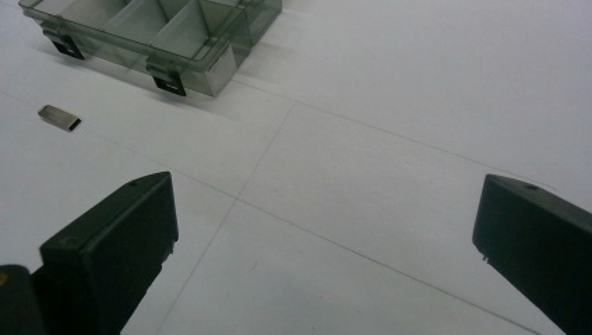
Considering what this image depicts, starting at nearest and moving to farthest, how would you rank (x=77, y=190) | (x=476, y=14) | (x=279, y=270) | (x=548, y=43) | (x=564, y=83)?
1. (x=279, y=270)
2. (x=77, y=190)
3. (x=564, y=83)
4. (x=548, y=43)
5. (x=476, y=14)

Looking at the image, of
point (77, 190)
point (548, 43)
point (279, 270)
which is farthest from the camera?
point (548, 43)

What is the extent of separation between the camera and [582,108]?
8.94 inches

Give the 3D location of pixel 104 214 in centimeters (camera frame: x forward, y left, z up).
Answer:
(6.7, 4.2, -1.0)

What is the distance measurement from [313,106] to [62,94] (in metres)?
0.221

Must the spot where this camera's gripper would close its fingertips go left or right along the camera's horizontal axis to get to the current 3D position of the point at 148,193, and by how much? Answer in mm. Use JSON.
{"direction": "left", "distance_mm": 46}

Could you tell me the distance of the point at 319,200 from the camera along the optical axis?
204 mm

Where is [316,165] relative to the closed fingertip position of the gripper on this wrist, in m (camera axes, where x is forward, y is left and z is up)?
(0.104, -0.006, 0.008)

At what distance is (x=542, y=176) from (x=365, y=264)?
0.447 ft

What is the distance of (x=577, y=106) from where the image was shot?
22.8 cm

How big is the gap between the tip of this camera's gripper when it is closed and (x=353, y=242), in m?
0.091

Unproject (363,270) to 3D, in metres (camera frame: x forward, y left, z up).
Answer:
(0.181, -0.041, -0.061)

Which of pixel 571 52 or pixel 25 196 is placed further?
pixel 571 52

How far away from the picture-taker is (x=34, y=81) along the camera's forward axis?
274 millimetres

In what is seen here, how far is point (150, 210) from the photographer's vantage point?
2.98 inches

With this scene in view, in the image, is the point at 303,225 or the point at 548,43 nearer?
the point at 303,225

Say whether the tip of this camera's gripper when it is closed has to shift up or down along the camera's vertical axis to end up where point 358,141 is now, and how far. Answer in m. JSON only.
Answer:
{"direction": "up", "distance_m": 0.025}

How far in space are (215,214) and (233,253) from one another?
0.030 m

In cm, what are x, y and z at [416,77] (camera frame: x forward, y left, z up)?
(25.0, -10.0, 7.4)

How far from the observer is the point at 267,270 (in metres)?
0.184

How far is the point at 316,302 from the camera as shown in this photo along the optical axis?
174mm

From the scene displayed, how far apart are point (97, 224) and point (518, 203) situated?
9.8 centimetres

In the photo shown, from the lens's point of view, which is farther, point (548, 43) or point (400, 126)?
point (548, 43)

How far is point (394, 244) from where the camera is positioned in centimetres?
18.7

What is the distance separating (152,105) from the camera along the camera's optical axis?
0.828 ft

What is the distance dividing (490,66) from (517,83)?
0.025 meters
